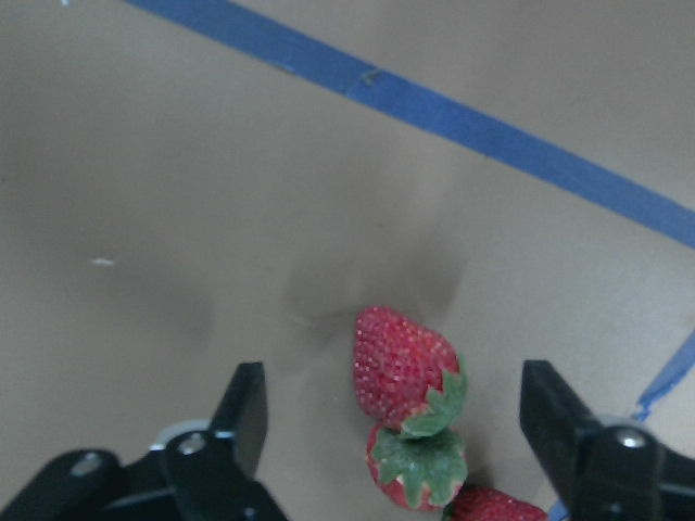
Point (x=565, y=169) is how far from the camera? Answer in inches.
5.6 in
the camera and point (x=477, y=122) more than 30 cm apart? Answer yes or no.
no
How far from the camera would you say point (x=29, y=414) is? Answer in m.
0.163 m
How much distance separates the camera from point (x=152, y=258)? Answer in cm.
14.4 cm
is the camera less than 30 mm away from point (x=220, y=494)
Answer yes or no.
no
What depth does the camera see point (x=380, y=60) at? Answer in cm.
12.7 cm
